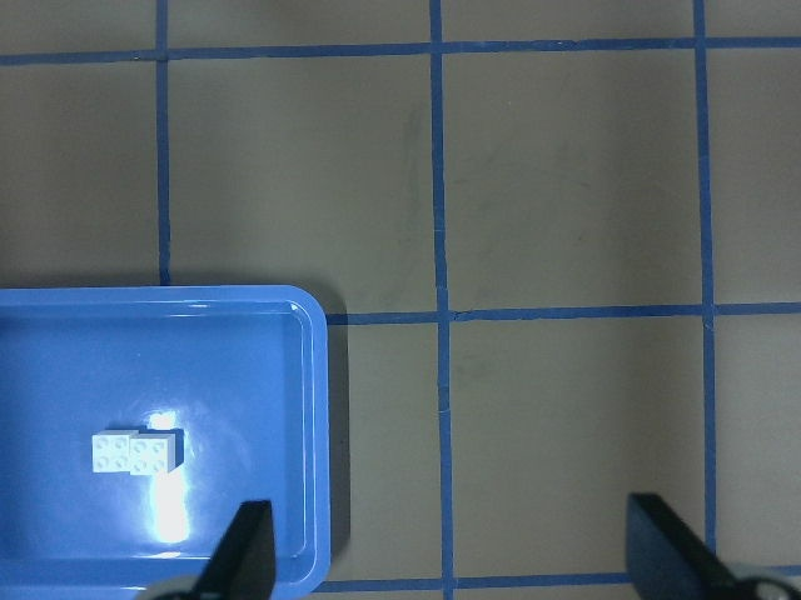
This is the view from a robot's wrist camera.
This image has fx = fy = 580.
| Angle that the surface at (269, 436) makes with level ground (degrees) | 1 deg |
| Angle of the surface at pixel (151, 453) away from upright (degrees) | 88 deg |
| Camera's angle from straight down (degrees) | 1 deg |
